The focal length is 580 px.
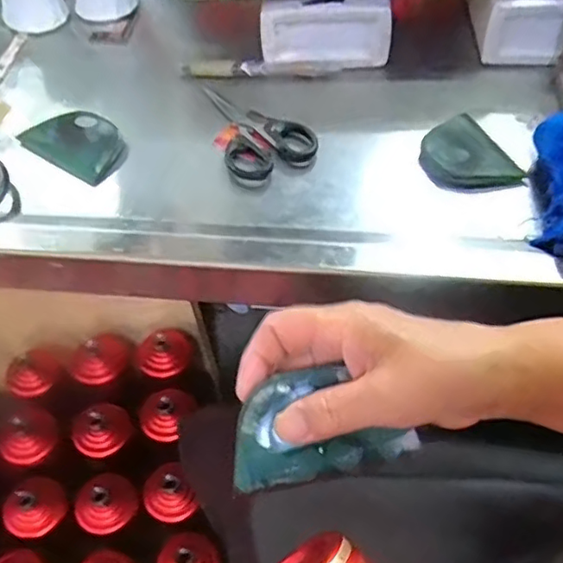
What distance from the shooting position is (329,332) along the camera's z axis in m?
0.280

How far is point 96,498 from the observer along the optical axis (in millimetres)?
718

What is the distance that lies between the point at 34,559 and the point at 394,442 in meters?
0.603

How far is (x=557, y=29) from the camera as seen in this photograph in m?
0.525

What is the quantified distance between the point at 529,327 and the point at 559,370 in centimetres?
2.5

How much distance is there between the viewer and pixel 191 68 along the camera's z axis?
563mm

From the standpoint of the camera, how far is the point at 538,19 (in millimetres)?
522

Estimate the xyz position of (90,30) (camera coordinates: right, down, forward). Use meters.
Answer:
(-0.178, -0.220, 0.631)

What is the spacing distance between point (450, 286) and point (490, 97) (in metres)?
0.212

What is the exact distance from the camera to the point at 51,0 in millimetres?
616

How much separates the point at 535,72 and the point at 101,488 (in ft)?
2.136

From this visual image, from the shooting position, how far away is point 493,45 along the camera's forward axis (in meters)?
0.533

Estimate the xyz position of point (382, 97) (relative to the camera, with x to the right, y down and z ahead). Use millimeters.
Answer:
(86, -141, 531)

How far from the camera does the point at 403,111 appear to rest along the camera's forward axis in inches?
20.47

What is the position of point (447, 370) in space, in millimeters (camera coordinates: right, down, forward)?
(76, 44, 258)

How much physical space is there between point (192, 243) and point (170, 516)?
455mm

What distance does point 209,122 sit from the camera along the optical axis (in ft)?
1.706
